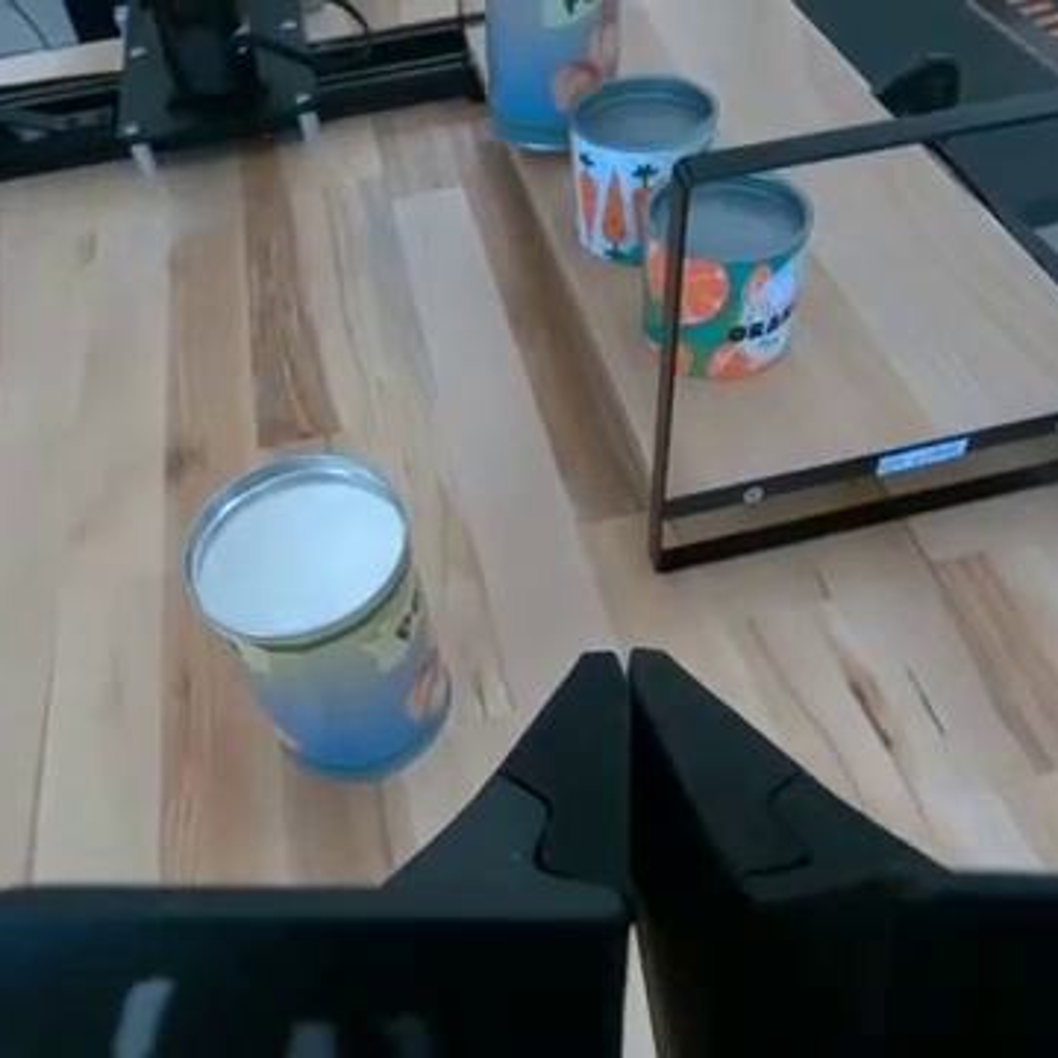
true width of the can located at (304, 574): 5.6 centimeters
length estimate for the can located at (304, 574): 11.3 centimeters
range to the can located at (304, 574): 28.2 centimeters
